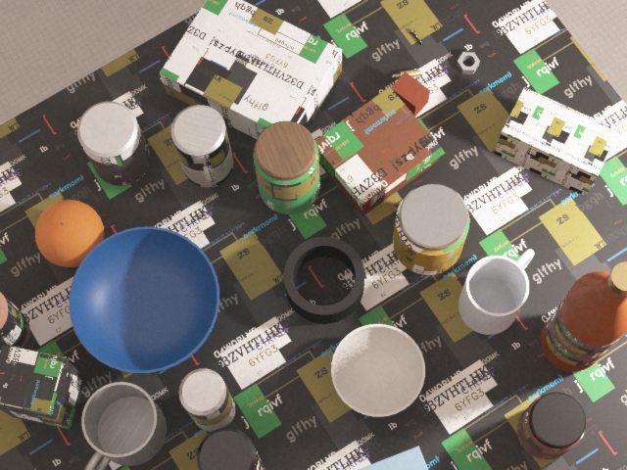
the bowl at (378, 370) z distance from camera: 4.9 feet.
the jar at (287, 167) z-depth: 4.7 feet.
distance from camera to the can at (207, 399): 4.4 feet.
